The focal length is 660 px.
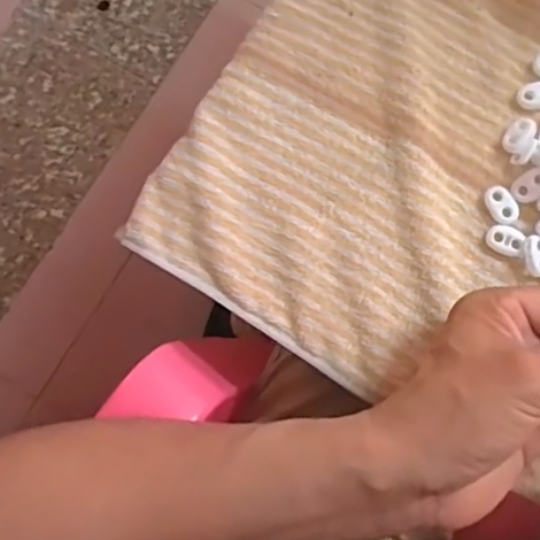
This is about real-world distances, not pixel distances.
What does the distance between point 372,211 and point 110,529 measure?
0.196 metres

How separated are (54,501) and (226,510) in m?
0.081

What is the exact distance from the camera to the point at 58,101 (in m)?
0.943

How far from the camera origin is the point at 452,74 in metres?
0.367

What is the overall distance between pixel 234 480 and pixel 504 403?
11.7 centimetres

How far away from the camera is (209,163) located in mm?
378

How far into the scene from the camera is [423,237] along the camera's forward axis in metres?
0.355

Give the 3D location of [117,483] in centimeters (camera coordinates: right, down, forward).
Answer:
(-6.4, 9.1, 31.3)

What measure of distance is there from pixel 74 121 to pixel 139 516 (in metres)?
0.740

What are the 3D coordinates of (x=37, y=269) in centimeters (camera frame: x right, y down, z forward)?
(-30.1, -0.6, 92.3)

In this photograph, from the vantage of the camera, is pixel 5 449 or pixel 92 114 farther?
pixel 92 114

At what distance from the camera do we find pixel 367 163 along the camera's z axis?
1.210 feet

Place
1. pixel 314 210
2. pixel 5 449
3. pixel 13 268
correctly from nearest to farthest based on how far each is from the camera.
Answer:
pixel 5 449, pixel 314 210, pixel 13 268

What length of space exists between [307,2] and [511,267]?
197 millimetres

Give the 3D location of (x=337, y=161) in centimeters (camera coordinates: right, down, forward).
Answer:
(3.9, -6.2, 37.1)

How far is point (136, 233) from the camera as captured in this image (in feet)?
1.249

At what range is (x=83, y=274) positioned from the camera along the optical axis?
0.910 meters

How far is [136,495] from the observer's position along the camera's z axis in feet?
1.011

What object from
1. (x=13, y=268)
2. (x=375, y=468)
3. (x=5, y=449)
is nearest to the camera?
(x=375, y=468)

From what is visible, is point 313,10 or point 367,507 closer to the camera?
point 367,507

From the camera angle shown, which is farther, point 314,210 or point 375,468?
point 314,210

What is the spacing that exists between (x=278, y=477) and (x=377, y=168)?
17.2cm

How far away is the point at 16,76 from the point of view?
96.8 cm
